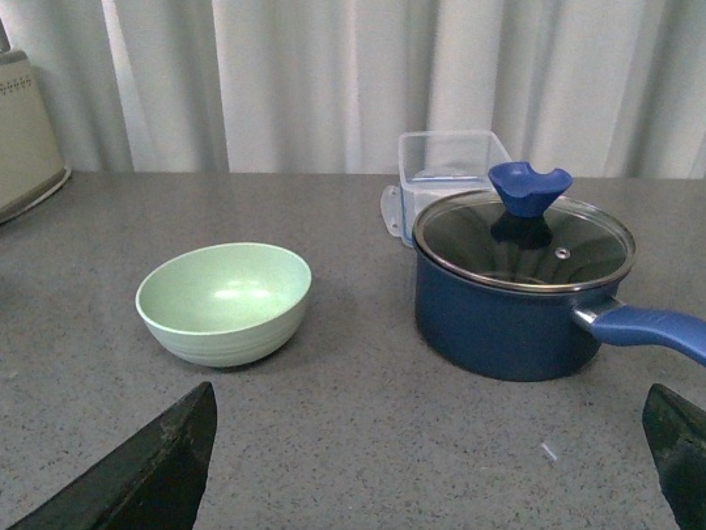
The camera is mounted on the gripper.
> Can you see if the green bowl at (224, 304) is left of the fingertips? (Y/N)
Y
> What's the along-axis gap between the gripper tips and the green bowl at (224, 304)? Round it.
approximately 12 inches
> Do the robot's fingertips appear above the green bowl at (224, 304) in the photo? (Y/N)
N
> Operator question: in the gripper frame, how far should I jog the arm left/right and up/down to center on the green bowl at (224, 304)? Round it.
left: 6 inches, then down: 7 inches
